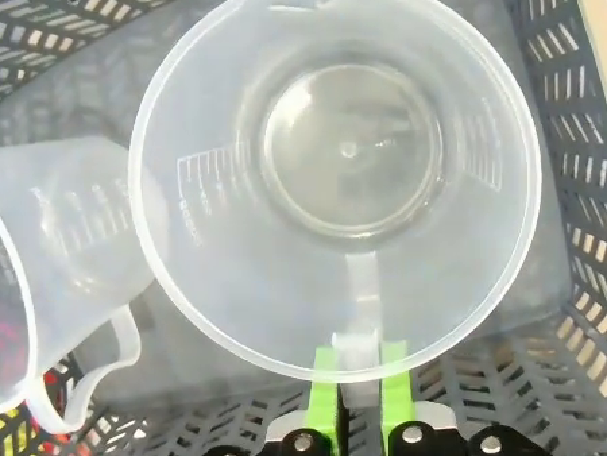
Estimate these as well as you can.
- For pixel (385, 296) and pixel (579, 207), which is farther from the camera?
= pixel (579, 207)
- Estimate depth: pixel (8, 109). [centimeters] Leave out the unit.
= 24.0
- How much distance lies between pixel (385, 296) and pixel (8, 116), point to point? [centimeters] Leave out the unit.
= 22.9
- Going by depth from the camera, is pixel (162, 46) the nearer one relative to pixel (228, 278)? Answer yes or no.
= no
- Depth reading at pixel (193, 332)? [centimeters] Leave out the unit.
= 24.8
- Would you say pixel (8, 116) sits under 50 centimetres away from the camera? Answer yes or no.
= yes
- Could you tell me how far apart pixel (579, 207) and pixel (162, 46) really are? [centimeters] Leave out the unit.
= 20.2
